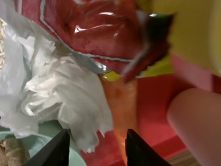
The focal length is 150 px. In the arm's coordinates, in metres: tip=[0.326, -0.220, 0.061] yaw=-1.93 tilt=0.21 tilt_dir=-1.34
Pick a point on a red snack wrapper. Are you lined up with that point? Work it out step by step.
Red snack wrapper: pixel (99, 27)
Where the gripper would land: (93, 120)
Offset right in the image: about -0.002 m
Offset up in the image: about 0.064 m
Image right, in the arm's axes = (cos(yaw), sin(yaw)) = (cos(-1.93), sin(-1.93)) = (-0.352, -0.936)
Image up, in the arm's axes = (-sin(yaw), cos(yaw)) = (0.936, -0.352)
Move = offset right * image right + offset up * image up = -0.002 * (-0.352, -0.936) + 0.064 * (0.936, -0.352) = (0.061, -0.021) m
Goal = tip + move = (0.326, -0.220) + (0.061, -0.021) = (0.387, -0.241) m
Length of the move = sqrt(0.061^2 + (-0.021)^2) = 0.065 m
Lined up (within 0.02 m)? 0.065 >= 0.02, so no
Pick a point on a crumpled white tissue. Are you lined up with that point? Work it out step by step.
Crumpled white tissue: pixel (58, 92)
Where the gripper would land: (93, 120)
Offset right in the image: about -0.024 m
Offset up in the image: about 0.024 m
Image right, in the arm's axes = (cos(yaw), sin(yaw)) = (cos(-1.93), sin(-1.93)) = (-0.352, -0.936)
Image up, in the arm's axes = (-sin(yaw), cos(yaw)) = (0.936, -0.352)
Move = offset right * image right + offset up * image up = -0.024 * (-0.352, -0.936) + 0.024 * (0.936, -0.352) = (0.031, 0.014) m
Goal = tip + move = (0.326, -0.220) + (0.031, 0.014) = (0.357, -0.206) m
Length of the move = sqrt(0.031^2 + 0.014^2) = 0.034 m
Lined up (within 0.02 m)? 0.034 >= 0.02, so no
